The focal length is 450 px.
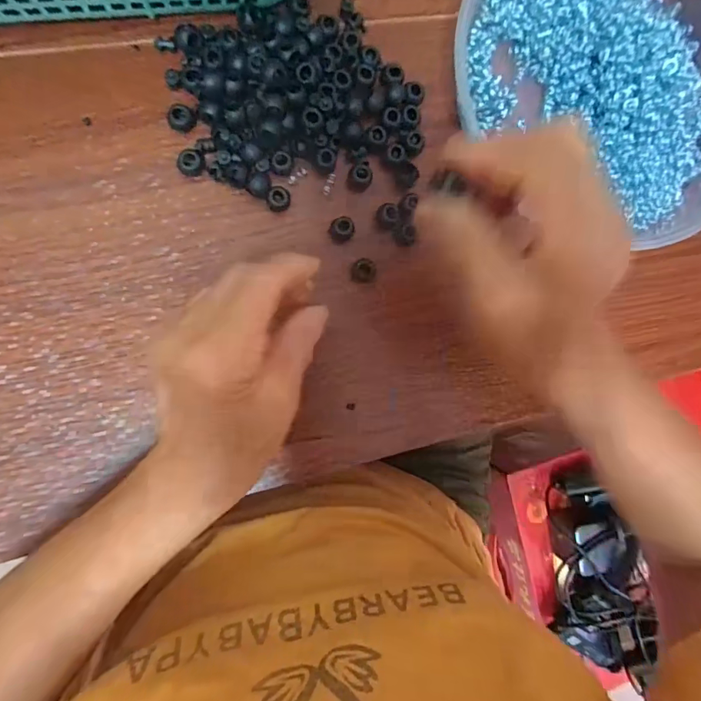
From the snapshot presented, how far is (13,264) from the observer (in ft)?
0.844

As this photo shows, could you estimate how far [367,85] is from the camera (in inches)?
10.92

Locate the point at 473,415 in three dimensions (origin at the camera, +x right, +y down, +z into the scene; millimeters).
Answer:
(85, 44, 313)

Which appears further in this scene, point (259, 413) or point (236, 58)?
point (236, 58)

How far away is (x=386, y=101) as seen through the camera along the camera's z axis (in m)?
0.281

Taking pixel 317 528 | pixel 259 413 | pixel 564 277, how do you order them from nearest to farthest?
pixel 564 277 < pixel 259 413 < pixel 317 528

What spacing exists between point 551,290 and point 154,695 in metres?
0.239

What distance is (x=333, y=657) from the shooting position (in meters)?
0.215

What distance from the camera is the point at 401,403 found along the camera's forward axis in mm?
304

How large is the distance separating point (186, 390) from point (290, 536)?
0.160 m

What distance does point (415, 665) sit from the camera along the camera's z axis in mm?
211

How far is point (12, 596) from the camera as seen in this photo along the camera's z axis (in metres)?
0.212

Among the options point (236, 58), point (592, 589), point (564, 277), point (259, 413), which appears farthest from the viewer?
point (592, 589)

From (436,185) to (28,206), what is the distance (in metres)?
0.236

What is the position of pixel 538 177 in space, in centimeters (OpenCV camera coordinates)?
(7.1, -6.5, 16.5)

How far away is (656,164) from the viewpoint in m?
0.293

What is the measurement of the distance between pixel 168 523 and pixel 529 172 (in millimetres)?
212

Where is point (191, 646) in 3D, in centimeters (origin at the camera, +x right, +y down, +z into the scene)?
(-7.7, 14.2, 22.6)

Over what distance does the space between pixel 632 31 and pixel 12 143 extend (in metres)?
0.389

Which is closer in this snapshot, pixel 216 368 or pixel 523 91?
pixel 216 368

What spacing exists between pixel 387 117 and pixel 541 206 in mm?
157

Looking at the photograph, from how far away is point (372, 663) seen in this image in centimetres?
21.2
